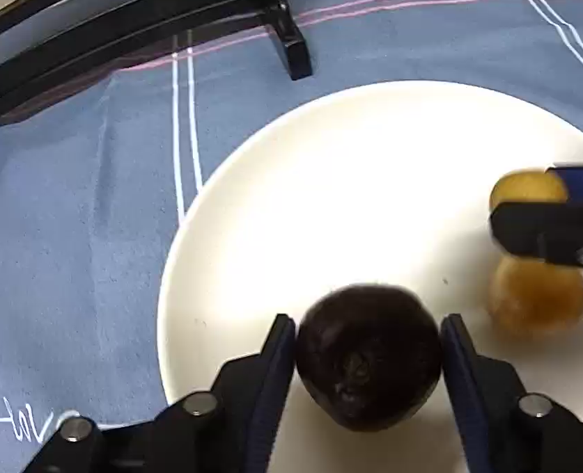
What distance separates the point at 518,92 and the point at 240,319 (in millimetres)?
226

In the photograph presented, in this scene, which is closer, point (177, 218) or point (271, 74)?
point (177, 218)

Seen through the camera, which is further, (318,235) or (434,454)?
(318,235)

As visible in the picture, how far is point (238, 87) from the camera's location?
11.72 inches

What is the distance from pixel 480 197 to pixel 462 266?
1.70 inches

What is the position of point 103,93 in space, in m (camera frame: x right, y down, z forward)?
(-0.158, -0.113, 0.314)

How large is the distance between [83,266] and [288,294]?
0.419 ft

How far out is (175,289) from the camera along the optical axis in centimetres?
18.5

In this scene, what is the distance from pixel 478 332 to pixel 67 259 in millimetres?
232

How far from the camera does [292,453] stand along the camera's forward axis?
0.16 metres

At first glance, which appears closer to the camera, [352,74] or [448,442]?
[448,442]

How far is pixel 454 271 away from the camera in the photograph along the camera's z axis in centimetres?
19.7

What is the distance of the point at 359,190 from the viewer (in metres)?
0.22

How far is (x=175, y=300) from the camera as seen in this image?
183 mm

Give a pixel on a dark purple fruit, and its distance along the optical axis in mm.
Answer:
[368, 357], 104 mm

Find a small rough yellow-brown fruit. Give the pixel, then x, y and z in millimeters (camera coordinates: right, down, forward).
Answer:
(526, 189), at (74, -15, 121)

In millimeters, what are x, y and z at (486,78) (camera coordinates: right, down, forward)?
(131, -109, 257)

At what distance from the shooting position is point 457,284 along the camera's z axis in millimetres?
194

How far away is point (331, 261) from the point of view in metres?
0.21

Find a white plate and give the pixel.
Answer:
(366, 191)
